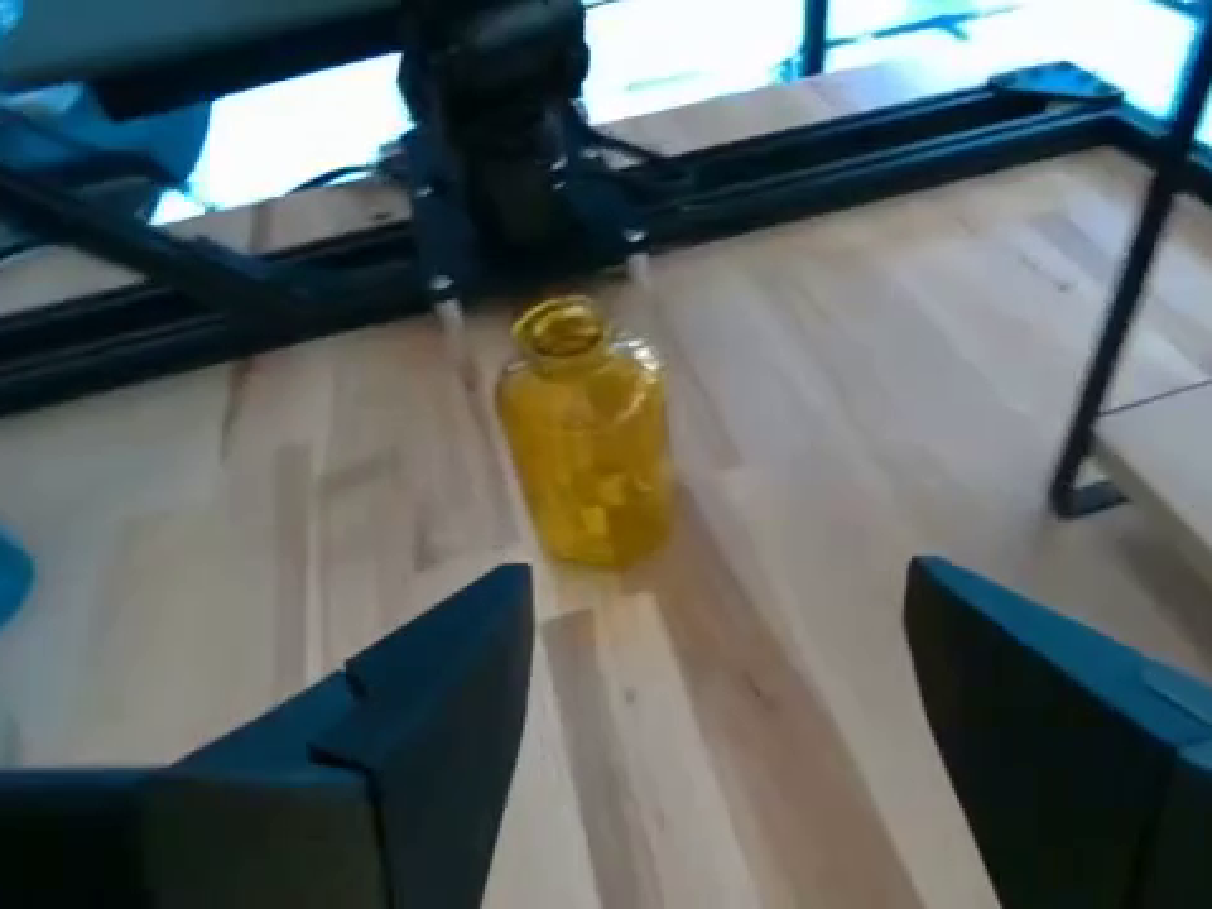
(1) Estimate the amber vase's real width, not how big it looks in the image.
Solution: About 5.8 centimetres
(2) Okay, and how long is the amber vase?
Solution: About 10.5 centimetres
